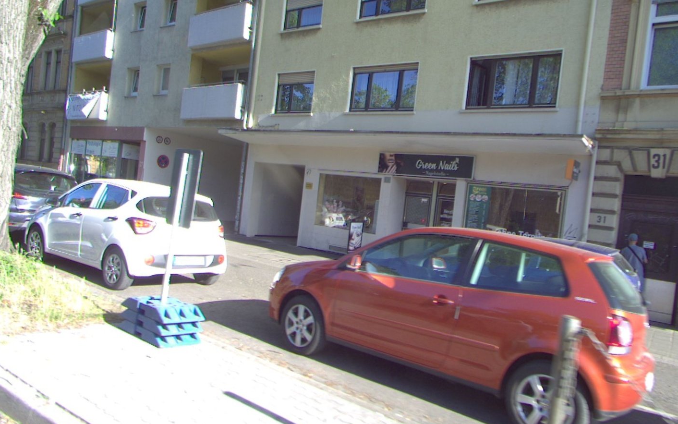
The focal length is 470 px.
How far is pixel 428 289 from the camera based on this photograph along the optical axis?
404 cm

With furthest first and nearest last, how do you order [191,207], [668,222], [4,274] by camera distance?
[668,222] > [4,274] > [191,207]

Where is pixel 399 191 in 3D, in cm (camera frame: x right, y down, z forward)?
(183, -58, 1401)

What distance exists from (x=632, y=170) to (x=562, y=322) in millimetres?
8120

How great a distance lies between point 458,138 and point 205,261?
21.2 ft

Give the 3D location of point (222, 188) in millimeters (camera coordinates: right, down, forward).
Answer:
(-5859, -1113, 24761)

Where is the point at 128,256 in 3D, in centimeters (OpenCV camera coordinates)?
(-283, 58, 667)

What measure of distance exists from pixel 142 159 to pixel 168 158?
3.70ft

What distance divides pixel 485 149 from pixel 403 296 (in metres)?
8.40

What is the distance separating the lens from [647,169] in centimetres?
962

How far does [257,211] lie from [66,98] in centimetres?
1501

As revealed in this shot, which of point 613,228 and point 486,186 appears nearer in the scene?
point 613,228

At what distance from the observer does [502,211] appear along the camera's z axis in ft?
53.3

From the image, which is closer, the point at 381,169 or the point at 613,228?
the point at 613,228

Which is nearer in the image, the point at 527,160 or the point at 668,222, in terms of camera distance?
the point at 668,222

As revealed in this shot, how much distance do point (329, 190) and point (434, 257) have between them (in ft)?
36.1

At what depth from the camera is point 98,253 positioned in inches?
278

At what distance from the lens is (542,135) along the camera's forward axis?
31.9ft

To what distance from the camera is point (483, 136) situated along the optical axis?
1054 centimetres

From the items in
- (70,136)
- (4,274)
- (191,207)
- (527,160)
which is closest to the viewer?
(191,207)

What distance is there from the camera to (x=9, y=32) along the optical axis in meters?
5.92

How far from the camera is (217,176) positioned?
80.3ft

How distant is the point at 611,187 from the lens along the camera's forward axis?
10.00 metres
